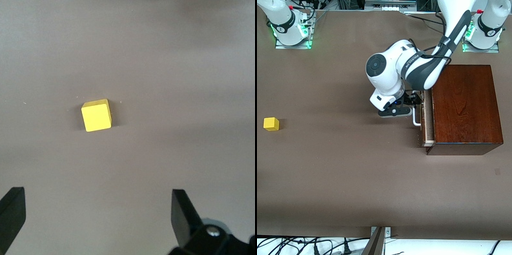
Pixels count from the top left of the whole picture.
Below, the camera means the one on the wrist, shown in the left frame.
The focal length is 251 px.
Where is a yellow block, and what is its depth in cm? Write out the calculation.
Pixel: (97, 115)
Opposite edges: (83, 118), (110, 112)
Size in pixels = √((110 − 83)² + (118 − 112)²) = 28 px
Actual size ≈ 5.3 cm
Distance = focal length × actual size / size in pixels = 251 × 5.3 / 28 = 47.5 cm
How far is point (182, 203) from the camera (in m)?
0.13
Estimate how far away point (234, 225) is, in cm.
59.4
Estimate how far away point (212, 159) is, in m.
0.56
